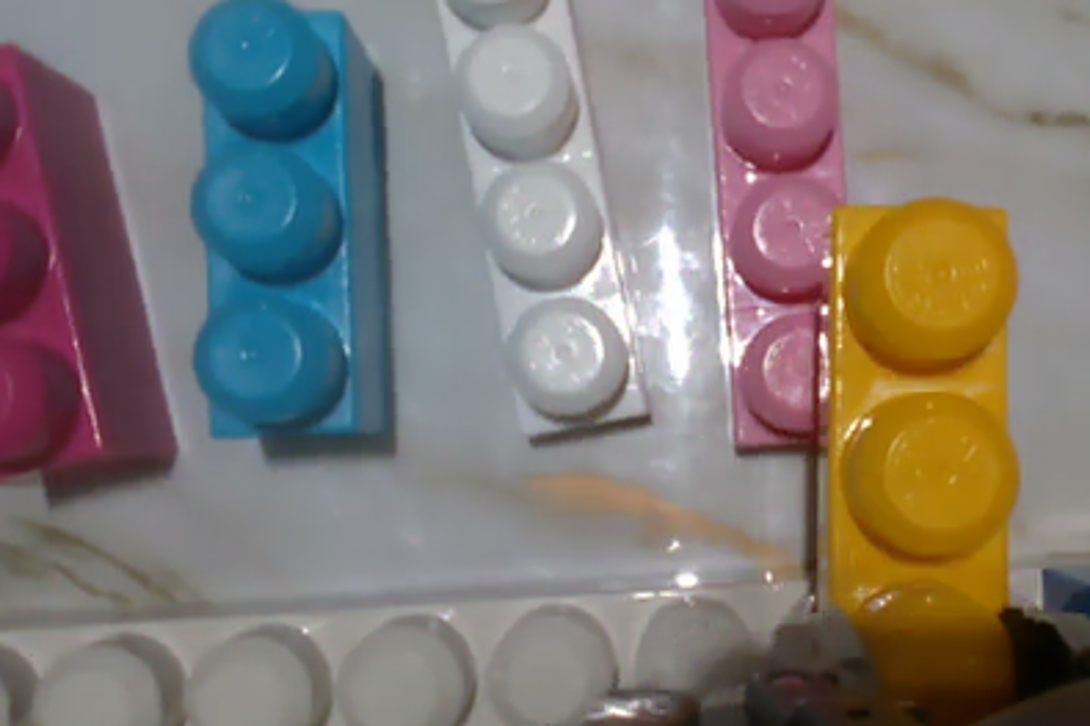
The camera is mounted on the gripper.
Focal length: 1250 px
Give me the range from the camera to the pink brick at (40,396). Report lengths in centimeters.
25.8 cm.
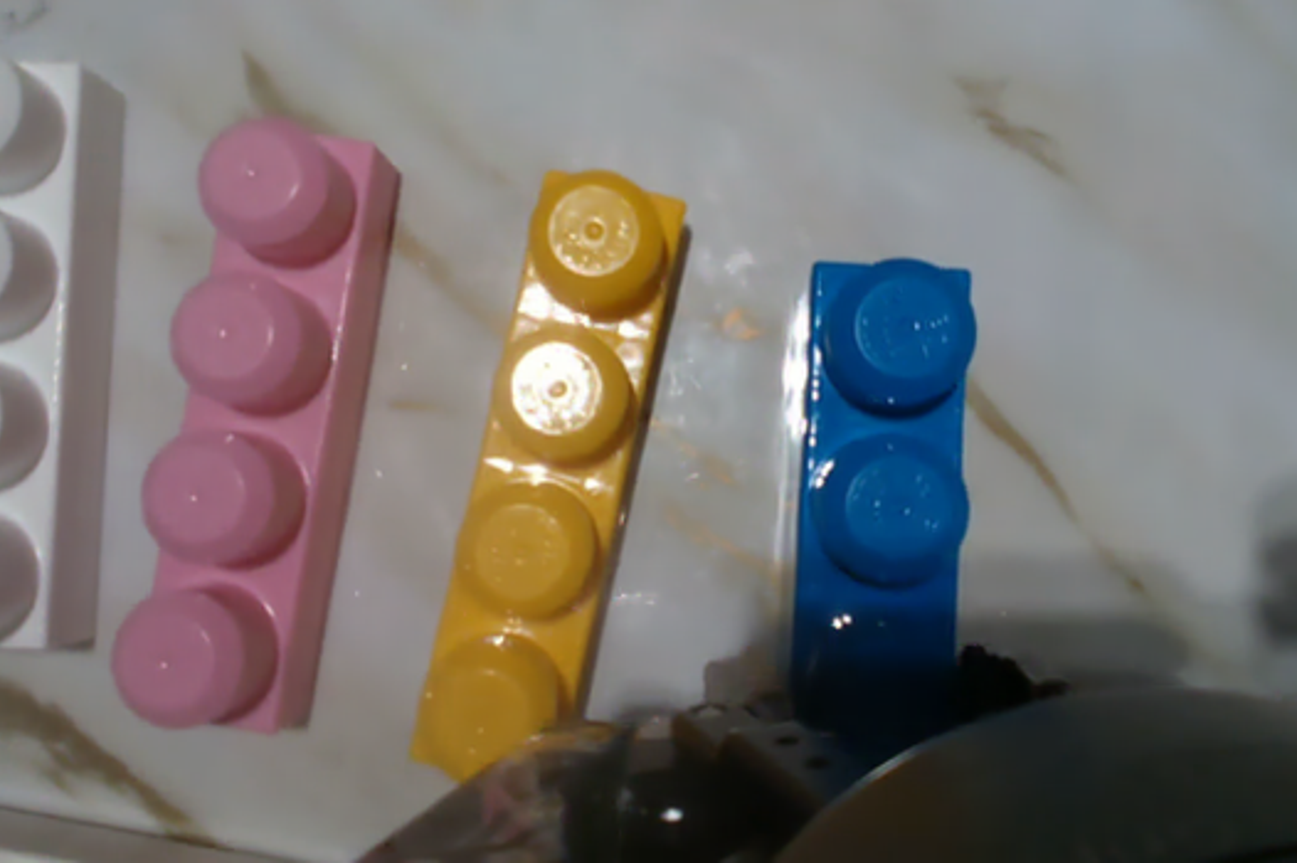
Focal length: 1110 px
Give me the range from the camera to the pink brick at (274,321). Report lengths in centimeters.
21.9 cm.
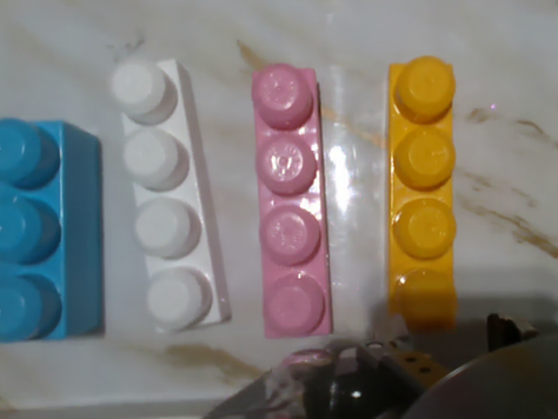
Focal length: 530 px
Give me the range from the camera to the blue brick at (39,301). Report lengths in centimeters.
22.0 cm.
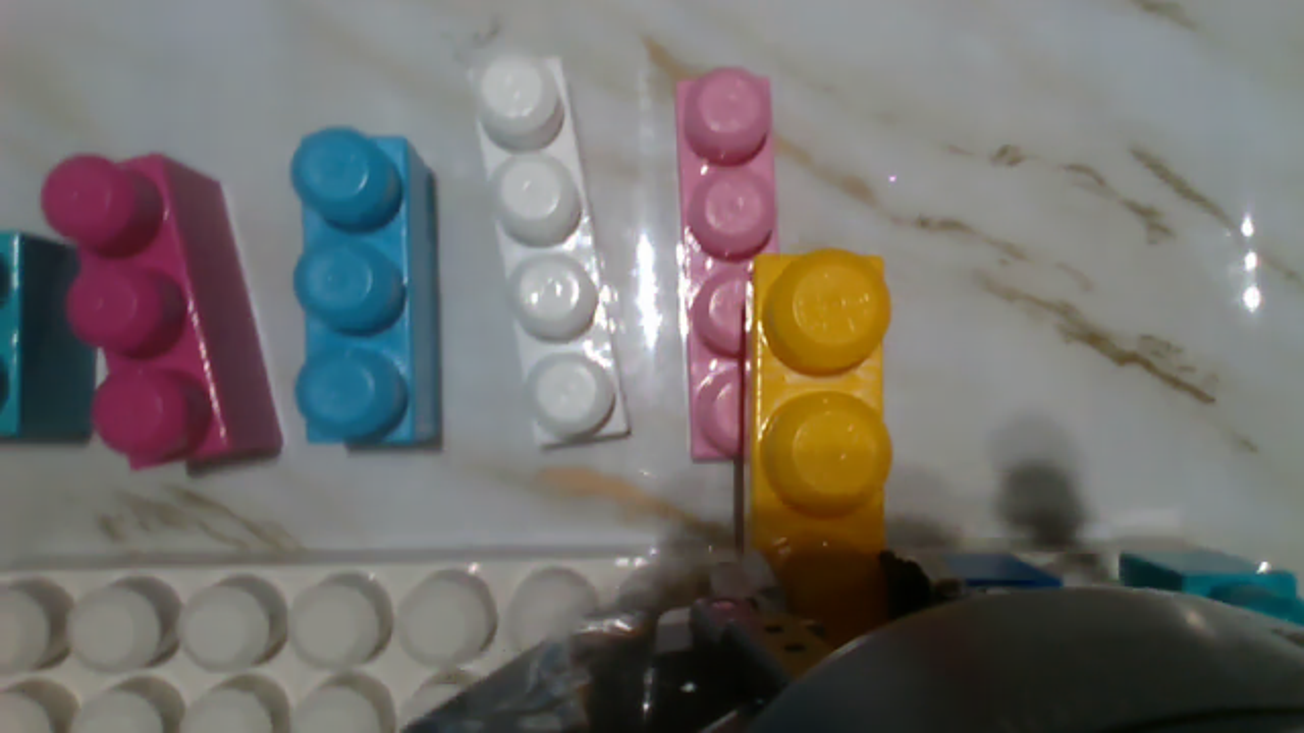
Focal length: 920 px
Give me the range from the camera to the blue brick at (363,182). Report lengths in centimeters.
26.0 cm.
